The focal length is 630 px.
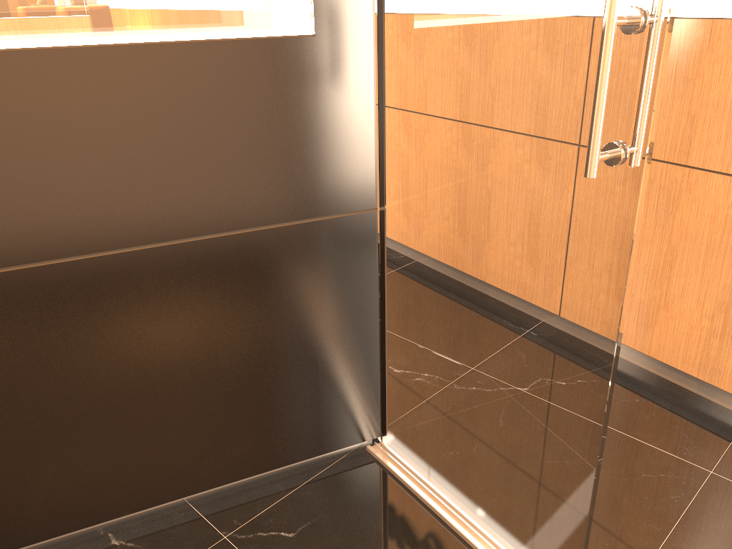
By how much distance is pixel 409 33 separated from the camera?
1652 mm

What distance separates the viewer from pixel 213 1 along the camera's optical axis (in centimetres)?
158

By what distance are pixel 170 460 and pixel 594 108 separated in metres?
1.60

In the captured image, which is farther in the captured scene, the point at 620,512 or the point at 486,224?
the point at 620,512

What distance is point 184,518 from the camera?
6.77ft

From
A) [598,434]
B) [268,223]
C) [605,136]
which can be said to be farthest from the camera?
[268,223]

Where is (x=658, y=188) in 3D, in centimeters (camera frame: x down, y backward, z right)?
(-34, -249, 115)

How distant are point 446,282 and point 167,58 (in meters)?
0.93

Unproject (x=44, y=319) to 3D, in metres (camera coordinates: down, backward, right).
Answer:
(0.12, -1.68, -0.85)

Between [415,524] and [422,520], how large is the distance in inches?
1.1

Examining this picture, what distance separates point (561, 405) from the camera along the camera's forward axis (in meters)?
1.53

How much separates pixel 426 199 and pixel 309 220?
0.37 m

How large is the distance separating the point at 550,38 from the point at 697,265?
152 centimetres

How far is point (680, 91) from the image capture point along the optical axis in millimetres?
2327

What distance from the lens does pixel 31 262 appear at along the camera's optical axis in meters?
1.62

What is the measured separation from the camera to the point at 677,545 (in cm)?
192

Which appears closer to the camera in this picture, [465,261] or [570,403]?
[570,403]

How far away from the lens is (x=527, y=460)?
1.69 metres

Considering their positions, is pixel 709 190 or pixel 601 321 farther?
pixel 709 190

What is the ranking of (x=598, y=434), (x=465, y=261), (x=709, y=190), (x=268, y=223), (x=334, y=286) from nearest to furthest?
(x=598, y=434)
(x=465, y=261)
(x=268, y=223)
(x=334, y=286)
(x=709, y=190)

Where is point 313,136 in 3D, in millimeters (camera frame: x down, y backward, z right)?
(-393, -1809, -150)

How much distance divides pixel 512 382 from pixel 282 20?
1.12 metres

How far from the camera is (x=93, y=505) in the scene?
1943mm
